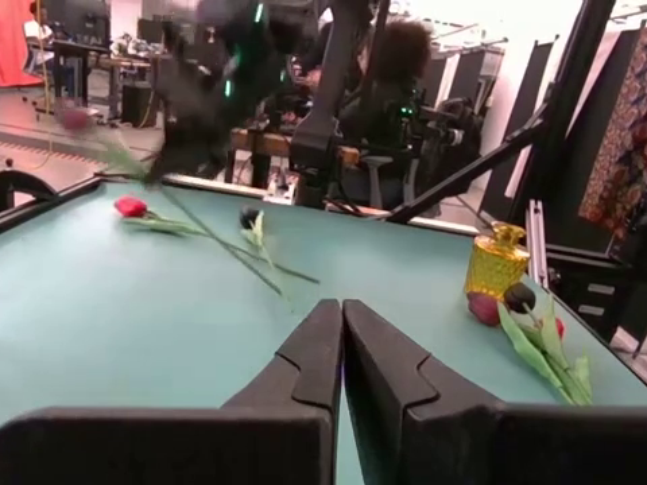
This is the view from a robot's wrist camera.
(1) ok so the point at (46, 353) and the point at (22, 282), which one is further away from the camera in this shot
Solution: point at (22, 282)
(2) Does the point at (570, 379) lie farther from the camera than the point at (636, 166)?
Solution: No
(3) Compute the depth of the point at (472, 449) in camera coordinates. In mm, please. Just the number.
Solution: 43
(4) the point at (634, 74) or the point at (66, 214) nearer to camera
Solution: point at (66, 214)
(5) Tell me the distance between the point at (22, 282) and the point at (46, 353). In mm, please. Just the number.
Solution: 126
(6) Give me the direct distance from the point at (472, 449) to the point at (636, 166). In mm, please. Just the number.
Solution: 3143
